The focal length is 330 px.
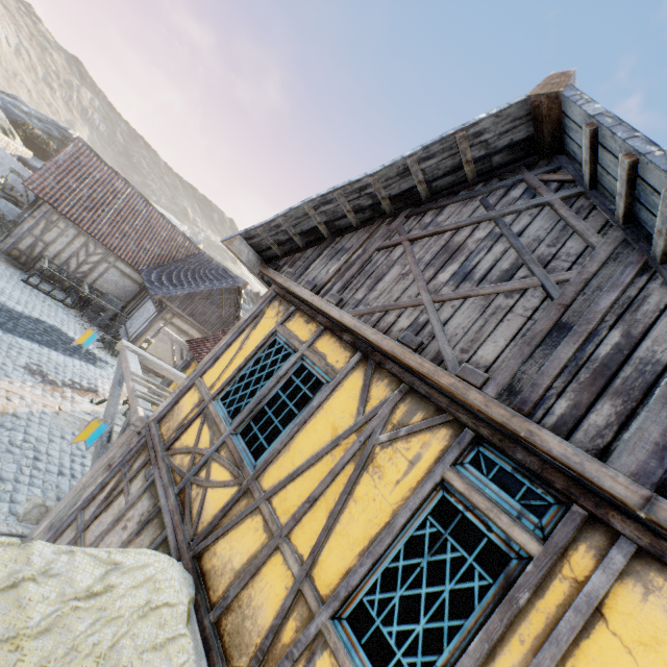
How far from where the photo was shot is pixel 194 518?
12.1ft

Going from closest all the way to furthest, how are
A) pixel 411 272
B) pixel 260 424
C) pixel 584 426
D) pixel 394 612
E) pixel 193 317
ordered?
pixel 584 426 < pixel 394 612 < pixel 411 272 < pixel 260 424 < pixel 193 317

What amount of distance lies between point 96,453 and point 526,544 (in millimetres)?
6364

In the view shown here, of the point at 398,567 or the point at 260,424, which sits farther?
the point at 260,424

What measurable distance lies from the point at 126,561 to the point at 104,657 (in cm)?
72

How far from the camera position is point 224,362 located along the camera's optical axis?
16.7 feet

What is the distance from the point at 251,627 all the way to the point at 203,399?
9.21ft

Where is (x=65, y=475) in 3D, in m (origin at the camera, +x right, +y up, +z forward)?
(-5.82, -3.08, 7.23)

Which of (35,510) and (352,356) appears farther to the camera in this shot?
(35,510)

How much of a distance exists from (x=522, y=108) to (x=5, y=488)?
969 cm

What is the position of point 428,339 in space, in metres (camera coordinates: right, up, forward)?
(0.89, -0.05, 3.10)

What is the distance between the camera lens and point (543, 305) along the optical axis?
2.70 metres

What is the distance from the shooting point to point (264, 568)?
2.96 meters

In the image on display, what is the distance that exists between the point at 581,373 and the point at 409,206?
9.53 ft

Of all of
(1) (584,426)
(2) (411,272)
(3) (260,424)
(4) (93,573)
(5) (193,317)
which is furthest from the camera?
(5) (193,317)

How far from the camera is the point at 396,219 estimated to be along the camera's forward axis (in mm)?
4352

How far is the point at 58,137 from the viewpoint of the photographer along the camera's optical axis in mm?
30203

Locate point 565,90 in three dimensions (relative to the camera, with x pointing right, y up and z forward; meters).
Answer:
(2.09, 2.19, 3.01)

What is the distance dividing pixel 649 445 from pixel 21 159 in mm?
37377

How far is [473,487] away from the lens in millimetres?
2447

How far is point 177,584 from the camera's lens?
2.94m

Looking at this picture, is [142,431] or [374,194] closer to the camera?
[374,194]

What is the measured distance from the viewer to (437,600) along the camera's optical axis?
2219mm
